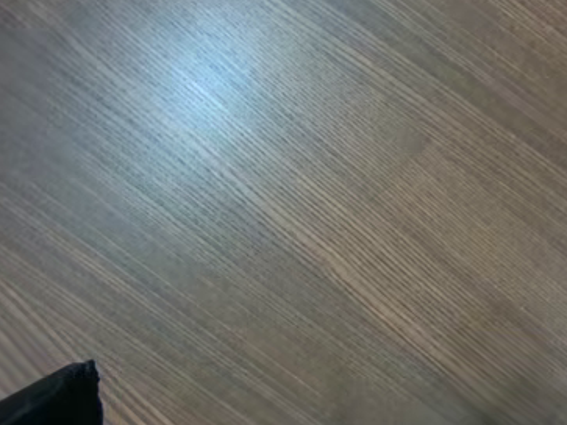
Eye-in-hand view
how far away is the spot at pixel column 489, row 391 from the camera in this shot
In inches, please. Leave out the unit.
11.2
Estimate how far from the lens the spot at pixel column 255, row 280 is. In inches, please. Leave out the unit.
11.9
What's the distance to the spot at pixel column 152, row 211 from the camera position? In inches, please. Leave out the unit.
12.1
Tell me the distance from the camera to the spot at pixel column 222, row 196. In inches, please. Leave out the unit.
12.0
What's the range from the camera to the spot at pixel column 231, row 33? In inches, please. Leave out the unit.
12.2
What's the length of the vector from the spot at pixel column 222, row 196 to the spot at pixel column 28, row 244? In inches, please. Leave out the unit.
4.6
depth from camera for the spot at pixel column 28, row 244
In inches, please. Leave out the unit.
12.4
